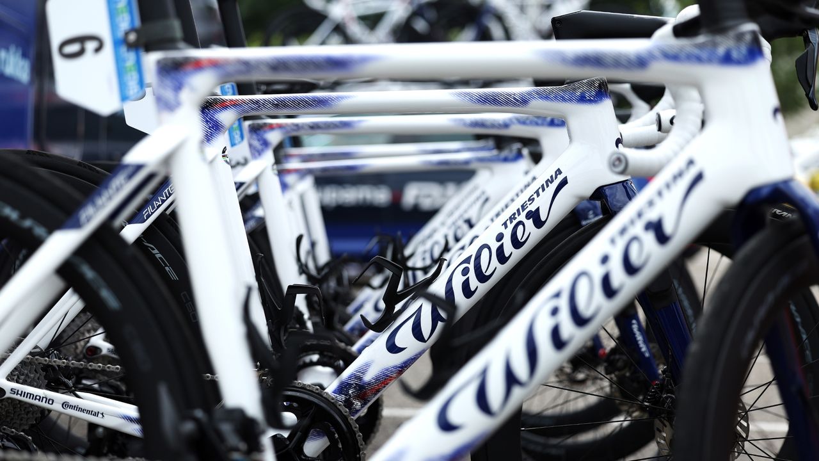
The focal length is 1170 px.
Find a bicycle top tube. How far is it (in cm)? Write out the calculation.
Pixel: (456, 63)
Endpoints: (157, 73), (761, 53)
Size in pixels = sqrt((761 - 157)^2 + (73 - 53)^2) = 604 px
Actual size ≈ 54.0 cm
Distance from the camera = focal length * actual size / size in pixels = 1170 * 54.0 / 604 = 104.6 cm
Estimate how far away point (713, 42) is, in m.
1.031
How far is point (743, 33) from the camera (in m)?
1.025
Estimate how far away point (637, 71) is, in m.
1.049
